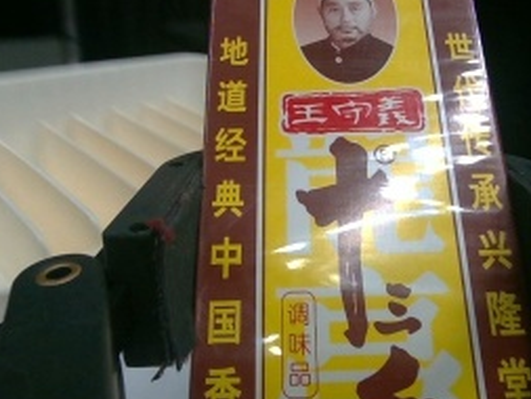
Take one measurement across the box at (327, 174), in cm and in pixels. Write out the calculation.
Real span ~ 5.2 cm
Edge pixels: (206, 174), (504, 174)
Span in the image = 504 - 206 = 298 px
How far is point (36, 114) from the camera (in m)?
0.294
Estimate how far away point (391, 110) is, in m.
0.085
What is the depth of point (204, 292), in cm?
7.3
